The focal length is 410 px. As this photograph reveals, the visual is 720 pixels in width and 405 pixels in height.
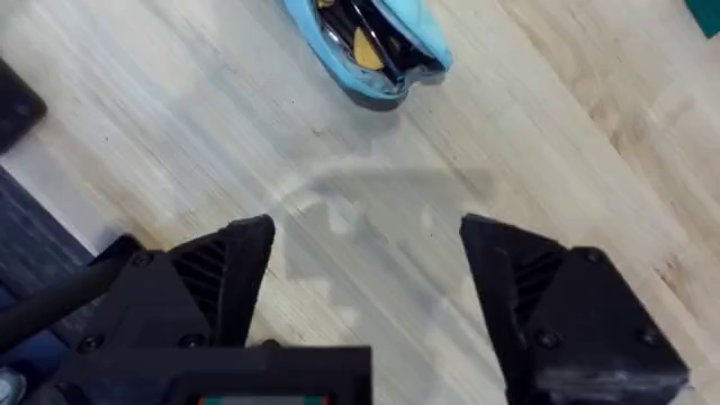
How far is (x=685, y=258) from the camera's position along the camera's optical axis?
426 mm

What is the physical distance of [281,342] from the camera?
1.367ft

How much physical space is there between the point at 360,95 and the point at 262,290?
0.214 meters

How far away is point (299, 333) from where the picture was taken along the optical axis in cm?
41.5

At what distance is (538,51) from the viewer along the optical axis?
39.5 cm

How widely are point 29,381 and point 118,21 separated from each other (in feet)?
4.156

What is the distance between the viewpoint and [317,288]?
0.411m

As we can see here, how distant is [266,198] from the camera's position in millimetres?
398

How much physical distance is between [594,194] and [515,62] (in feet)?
0.506

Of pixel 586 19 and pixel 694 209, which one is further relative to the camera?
pixel 694 209

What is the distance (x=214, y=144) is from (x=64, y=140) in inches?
5.42

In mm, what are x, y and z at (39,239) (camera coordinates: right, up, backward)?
(-969, -127, -1222)

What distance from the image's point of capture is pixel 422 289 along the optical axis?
1.365ft

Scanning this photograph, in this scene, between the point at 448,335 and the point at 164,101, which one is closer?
the point at 164,101

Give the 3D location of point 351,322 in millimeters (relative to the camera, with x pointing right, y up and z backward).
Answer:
(-14, -127, -416)

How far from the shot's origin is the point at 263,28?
0.381 m

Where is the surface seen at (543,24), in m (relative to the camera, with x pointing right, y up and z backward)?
(0.171, 0.165, -0.393)

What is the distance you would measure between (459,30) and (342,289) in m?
0.275

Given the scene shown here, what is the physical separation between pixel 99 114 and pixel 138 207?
0.306ft

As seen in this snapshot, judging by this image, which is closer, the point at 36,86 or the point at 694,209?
the point at 36,86

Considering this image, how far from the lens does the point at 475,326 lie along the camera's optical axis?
0.423 m
